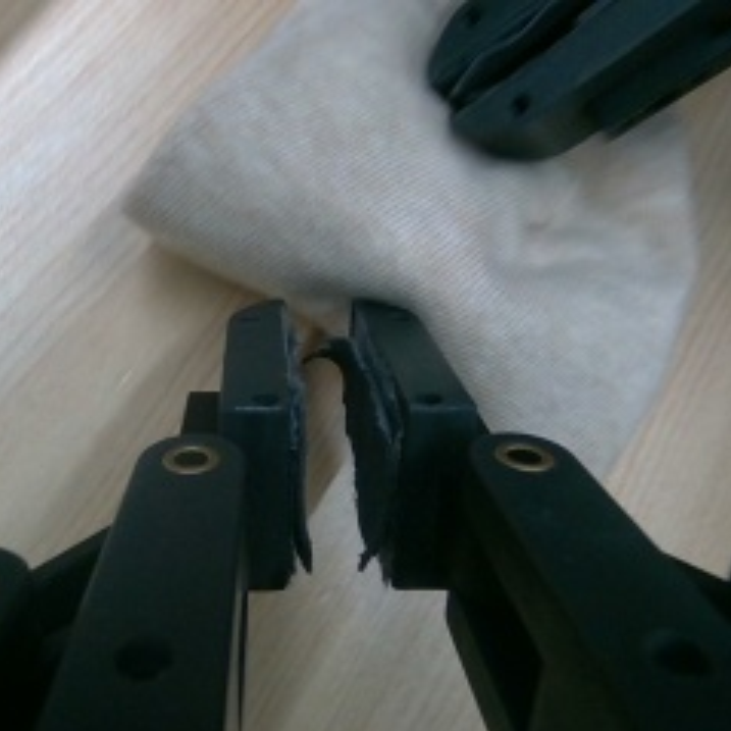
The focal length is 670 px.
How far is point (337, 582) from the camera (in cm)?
11.2
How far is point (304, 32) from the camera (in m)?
0.10
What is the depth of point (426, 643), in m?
0.11
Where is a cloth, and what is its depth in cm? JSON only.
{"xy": [313, 191], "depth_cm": 9.3}
